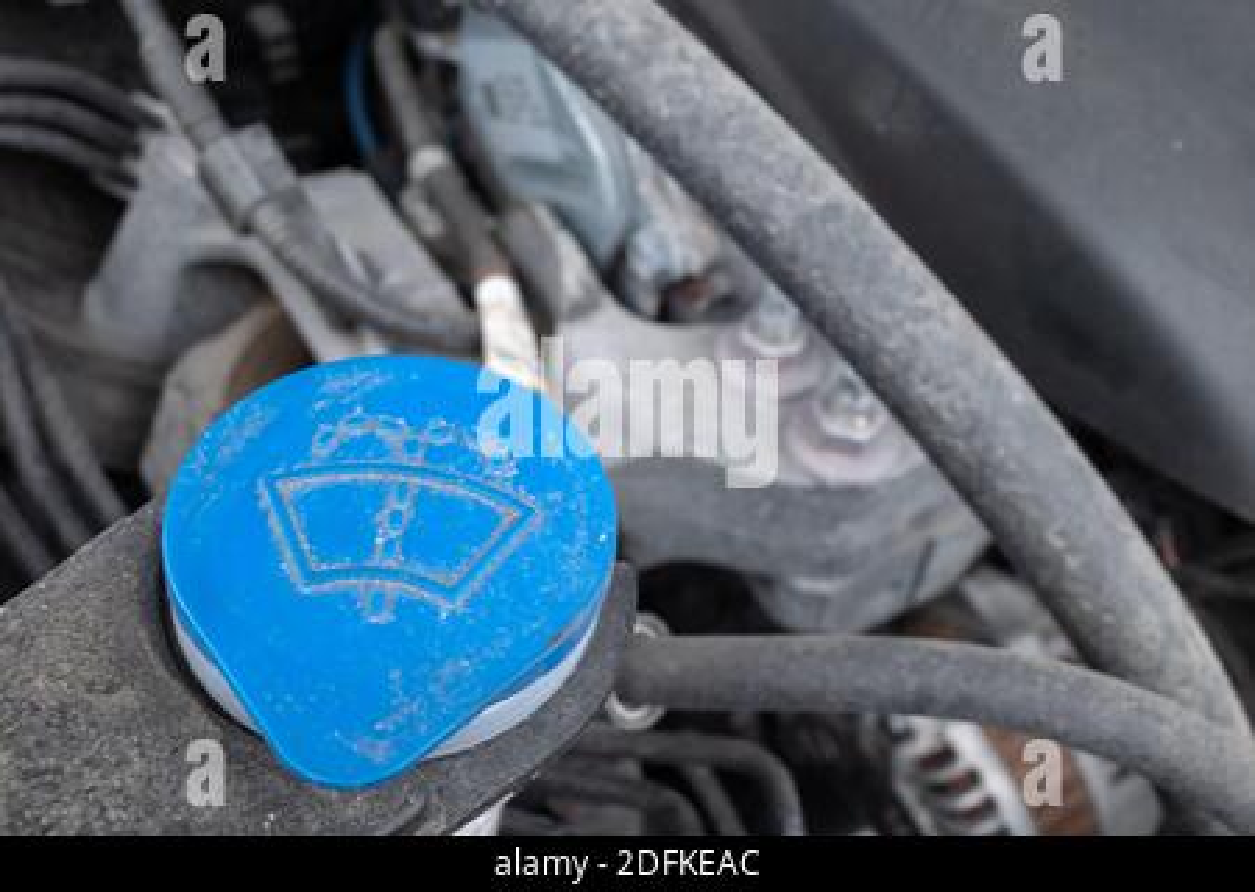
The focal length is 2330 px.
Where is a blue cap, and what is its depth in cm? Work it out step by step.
Position in the image: (386, 558)
Endpoints: (196, 642), (598, 464)
Size in pixels = √((598 − 196)² + (642 − 464)²) = 440 px
Physical size ≈ 5.4 cm
Distance = focal length × physical size ÷ size in pixels = 2330 × 5.4 ÷ 440 = 28.6 cm
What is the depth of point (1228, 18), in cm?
38.7
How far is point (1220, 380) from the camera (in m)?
0.367
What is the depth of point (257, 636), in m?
0.281
